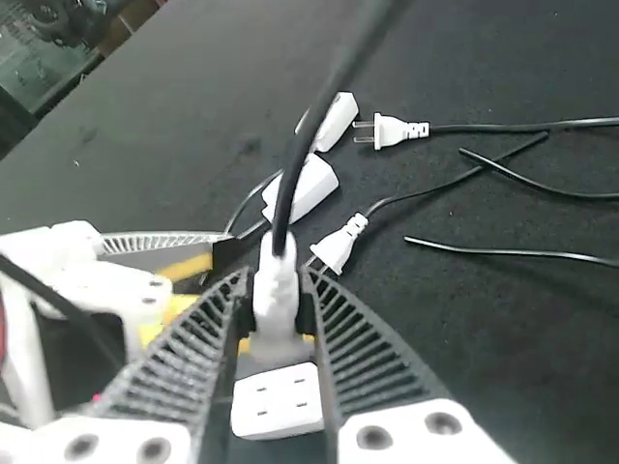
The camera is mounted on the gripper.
Which has the larger distance to the camera, the socket block located at (276, 411) or the white plug located at (276, 314)?
A. the white plug
B. the socket block
B.
Which has the larger distance to the camera, the black worktop located at (503, 319) or pixel (175, 349)?
A. pixel (175, 349)
B. the black worktop located at (503, 319)
B.
Which has the larger distance to the camera, pixel (517, 174) or pixel (335, 180)?
A. pixel (517, 174)
B. pixel (335, 180)
B.
Which has the larger distance to the camera, pixel (519, 316) or pixel (387, 405)?
A. pixel (387, 405)
B. pixel (519, 316)
B.
Which has the larger distance to the camera, pixel (504, 410) or pixel (565, 50)?
A. pixel (504, 410)
B. pixel (565, 50)
B.
Find the distance between the socket block located at (276, 411) and the black worktop located at (503, 319).
A. 26.3 cm
B. 12.1 cm
B.
Any idea how far pixel (387, 405) is from the white plug located at (276, 314)?
A. 2.6 cm
B. 8.3 cm
C. 14.8 cm
D. 4.7 cm
D.
